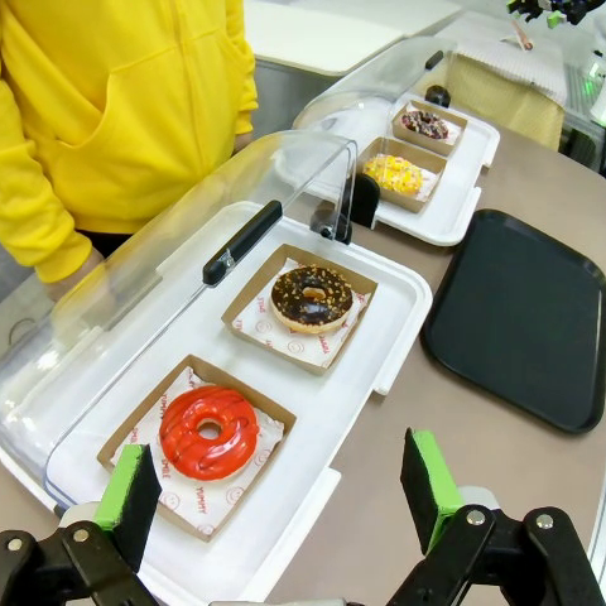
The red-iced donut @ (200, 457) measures 9cm across.
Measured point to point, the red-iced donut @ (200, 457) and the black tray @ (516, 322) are 44cm apart.
